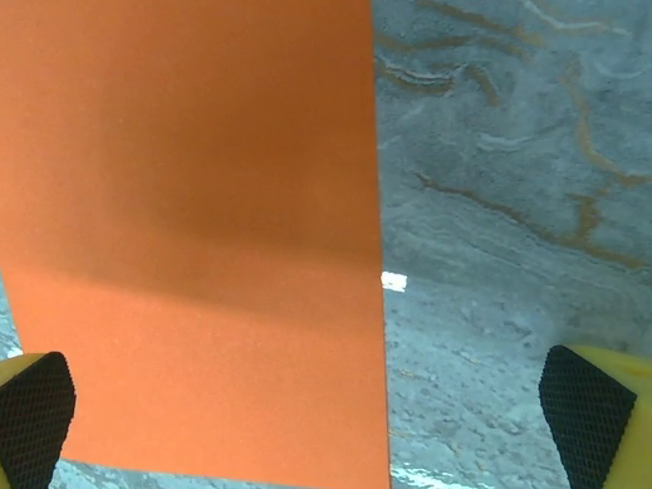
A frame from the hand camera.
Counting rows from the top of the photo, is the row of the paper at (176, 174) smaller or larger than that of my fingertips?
The row number is smaller for the paper at (176, 174).
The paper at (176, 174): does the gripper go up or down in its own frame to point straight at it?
Go up.
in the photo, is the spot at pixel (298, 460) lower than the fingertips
Yes.
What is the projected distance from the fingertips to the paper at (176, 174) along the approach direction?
Around 2.8 cm forward.
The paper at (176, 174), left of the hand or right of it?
Should be left.
